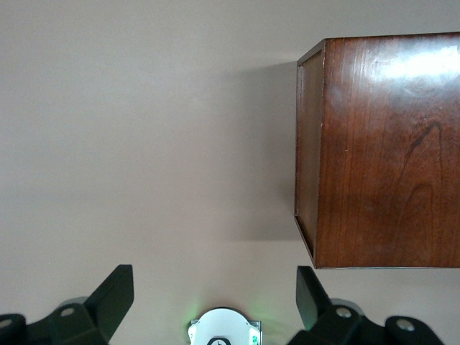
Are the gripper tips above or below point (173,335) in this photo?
above
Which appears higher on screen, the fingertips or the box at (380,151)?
the box at (380,151)
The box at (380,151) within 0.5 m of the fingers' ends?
yep
